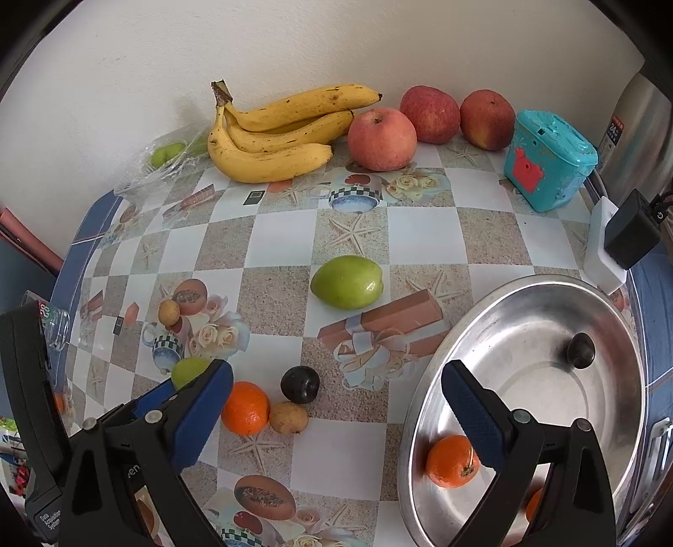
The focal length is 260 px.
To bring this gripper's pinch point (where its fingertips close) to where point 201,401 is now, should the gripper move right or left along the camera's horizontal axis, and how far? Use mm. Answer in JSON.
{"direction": "left", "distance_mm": 50}

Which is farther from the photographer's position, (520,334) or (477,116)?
(477,116)

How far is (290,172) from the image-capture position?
252 millimetres

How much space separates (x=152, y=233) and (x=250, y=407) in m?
0.288

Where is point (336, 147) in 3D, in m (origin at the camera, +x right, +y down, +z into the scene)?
(0.001, -0.175, 0.284)

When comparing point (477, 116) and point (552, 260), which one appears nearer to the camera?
point (552, 260)

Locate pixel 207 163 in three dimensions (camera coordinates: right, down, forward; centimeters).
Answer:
(-20.2, -19.8, 33.7)

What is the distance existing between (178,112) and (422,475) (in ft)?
1.811

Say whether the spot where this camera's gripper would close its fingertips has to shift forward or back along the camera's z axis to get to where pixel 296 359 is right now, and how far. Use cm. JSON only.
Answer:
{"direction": "forward", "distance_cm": 5.9}

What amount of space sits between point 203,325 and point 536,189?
34.6cm

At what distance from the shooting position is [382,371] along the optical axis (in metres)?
0.174

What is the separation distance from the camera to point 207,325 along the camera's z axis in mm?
216

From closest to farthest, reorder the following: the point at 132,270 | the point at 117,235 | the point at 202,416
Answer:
the point at 202,416 → the point at 132,270 → the point at 117,235

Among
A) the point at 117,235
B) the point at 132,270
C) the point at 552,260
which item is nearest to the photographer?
the point at 552,260

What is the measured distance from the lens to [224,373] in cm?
10.2

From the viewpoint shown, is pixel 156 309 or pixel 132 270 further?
pixel 132 270

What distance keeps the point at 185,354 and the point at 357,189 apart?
0.757 feet

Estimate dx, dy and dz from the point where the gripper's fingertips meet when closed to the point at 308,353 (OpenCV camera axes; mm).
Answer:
(-21, 12, 59)

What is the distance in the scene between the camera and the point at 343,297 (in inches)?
6.79

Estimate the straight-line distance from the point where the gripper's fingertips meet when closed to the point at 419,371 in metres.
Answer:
0.073

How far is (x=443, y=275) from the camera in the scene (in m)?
0.192

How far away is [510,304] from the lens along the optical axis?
149 mm

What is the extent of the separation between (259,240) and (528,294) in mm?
236

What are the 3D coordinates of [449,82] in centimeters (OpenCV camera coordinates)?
(15.4, -28.1, 24.1)

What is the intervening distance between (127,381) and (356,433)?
0.256 meters

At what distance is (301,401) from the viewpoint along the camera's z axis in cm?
16.1

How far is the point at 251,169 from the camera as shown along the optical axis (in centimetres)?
25.6
